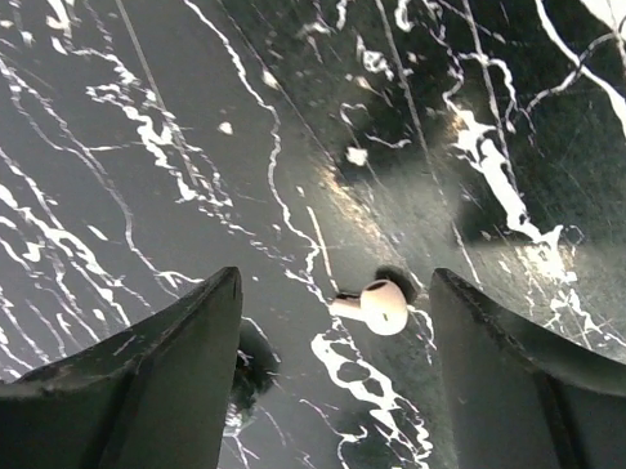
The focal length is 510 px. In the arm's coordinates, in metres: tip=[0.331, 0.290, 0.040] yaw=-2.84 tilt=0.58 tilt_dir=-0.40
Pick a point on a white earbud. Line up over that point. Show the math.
White earbud: at (380, 306)
Where the gripper would land: (370, 236)
Offset right in the image ≈ 0.008 m
Offset up in the image ≈ -0.020 m
Image right, in the arm's axes = (cos(yaw), sin(yaw)) = (cos(-2.84), sin(-2.84)) = (-0.955, -0.297)
Image up, in the arm's axes = (-sin(yaw), cos(yaw)) = (0.297, -0.955)
Move = offset right * image right + offset up * image up = 0.008 * (-0.955, -0.297) + (-0.020) * (0.297, -0.955) = (-0.014, 0.017) m
New position = tip + move = (0.331, 0.290) + (-0.014, 0.017) = (0.317, 0.307) m
Distance to move = sqrt((-0.014)^2 + 0.017^2) = 0.022 m
Lined up to begin with (within 0.02 m)? 0.022 >= 0.02, so no
